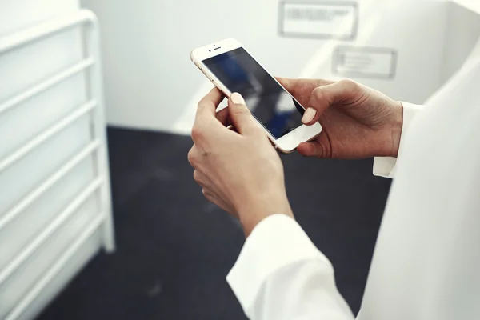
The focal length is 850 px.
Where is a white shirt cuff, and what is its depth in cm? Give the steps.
Pixel: (270, 255)
Edge pixels: (231, 287), (302, 230)
Span in the image = √((302 − 231)² + (287 − 230)²) = 91 px
Physical span ≈ 9.0 cm
Depth = focal length × physical span ÷ span in the image = 850 × 9.0 ÷ 91 = 84.1 cm
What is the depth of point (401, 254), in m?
0.822
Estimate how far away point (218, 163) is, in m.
0.945
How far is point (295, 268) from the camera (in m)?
0.820
